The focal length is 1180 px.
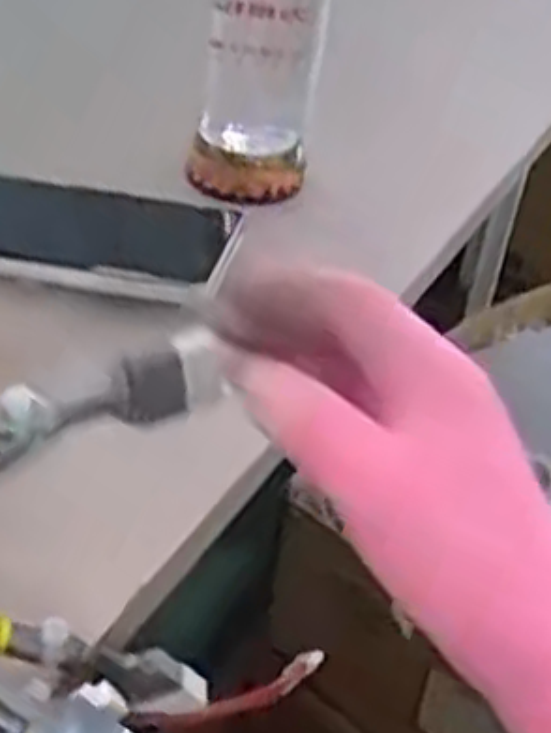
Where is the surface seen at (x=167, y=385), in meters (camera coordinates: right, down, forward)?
(-0.033, 0.006, 0.363)

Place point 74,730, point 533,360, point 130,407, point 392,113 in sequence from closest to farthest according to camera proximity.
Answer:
point 74,730 < point 130,407 < point 533,360 < point 392,113

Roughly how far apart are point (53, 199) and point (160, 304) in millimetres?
109

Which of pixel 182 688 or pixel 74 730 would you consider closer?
pixel 74 730

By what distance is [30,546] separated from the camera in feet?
1.373

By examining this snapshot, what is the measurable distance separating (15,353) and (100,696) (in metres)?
0.210

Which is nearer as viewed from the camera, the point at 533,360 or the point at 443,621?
the point at 443,621

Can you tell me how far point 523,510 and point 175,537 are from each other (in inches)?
5.66

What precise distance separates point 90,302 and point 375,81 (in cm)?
121.8

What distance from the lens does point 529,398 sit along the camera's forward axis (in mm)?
938

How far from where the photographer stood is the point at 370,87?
5.470 ft

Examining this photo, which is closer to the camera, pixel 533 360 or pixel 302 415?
pixel 302 415

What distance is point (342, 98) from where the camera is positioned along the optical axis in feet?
5.573

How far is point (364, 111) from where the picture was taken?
1.714 metres

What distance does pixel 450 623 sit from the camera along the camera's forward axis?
13.06 inches

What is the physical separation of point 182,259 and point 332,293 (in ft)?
0.762

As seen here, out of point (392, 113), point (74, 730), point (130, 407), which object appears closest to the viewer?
point (74, 730)

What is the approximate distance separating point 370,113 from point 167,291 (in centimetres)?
126.2

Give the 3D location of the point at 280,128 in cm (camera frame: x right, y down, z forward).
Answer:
(0.2, -12.6, 62.5)

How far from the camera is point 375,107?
1703 millimetres

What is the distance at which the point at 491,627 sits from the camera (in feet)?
1.076

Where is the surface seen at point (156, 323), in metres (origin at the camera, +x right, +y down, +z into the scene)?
(-0.051, -0.018, 0.502)

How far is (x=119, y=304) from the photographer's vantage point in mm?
509
